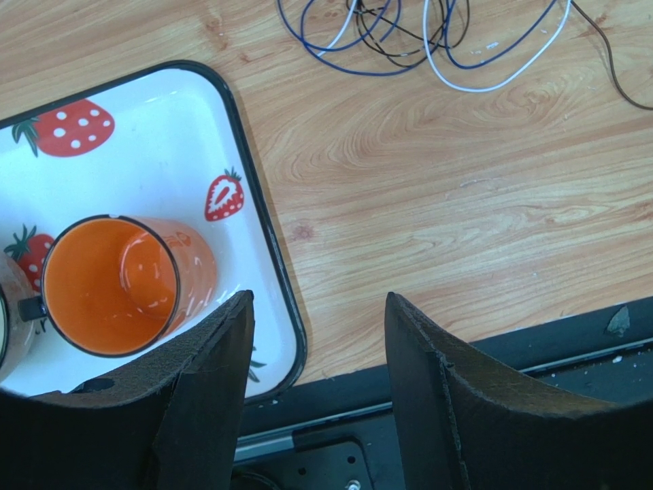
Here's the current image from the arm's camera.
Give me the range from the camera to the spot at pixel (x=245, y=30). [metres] The camera is 0.339 metres from the spot at pixel (x=245, y=30).
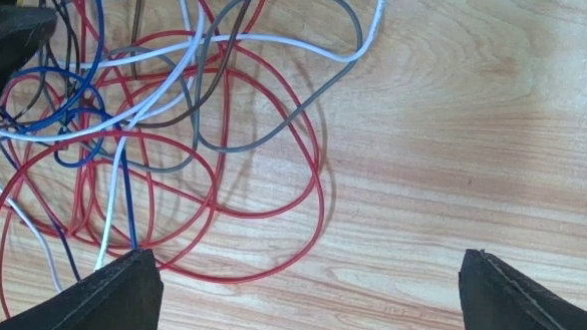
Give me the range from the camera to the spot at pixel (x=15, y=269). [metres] The camera is 0.329 metres from the spot at pixel (x=15, y=269).
